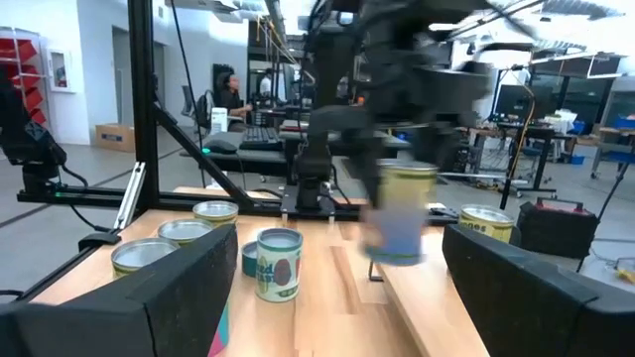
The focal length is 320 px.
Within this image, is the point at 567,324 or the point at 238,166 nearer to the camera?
the point at 567,324

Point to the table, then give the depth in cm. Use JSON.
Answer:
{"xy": [332, 262], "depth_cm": 55.6}

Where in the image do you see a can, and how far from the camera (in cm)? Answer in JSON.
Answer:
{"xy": [402, 214], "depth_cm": 31.0}

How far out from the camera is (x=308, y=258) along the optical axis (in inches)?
22.24

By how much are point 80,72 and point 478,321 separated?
5600mm

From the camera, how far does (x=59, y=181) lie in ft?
2.395

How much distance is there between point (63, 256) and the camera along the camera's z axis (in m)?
1.987

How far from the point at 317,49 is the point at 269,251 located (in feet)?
1.117

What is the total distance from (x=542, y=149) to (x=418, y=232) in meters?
4.510

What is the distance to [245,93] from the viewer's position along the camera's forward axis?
4593 mm

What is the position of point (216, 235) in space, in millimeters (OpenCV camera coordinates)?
(-29, 16, 95)

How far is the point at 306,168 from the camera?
69.6 cm

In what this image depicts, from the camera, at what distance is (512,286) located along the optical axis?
75 millimetres

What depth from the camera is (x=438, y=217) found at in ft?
2.540

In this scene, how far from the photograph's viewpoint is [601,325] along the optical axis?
0.055 meters

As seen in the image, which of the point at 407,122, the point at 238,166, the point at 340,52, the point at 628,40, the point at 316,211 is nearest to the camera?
the point at 407,122

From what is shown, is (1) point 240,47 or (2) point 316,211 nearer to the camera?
(2) point 316,211

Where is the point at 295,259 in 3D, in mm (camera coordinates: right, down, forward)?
(-25, 105, 431)

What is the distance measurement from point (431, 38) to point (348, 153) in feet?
0.406
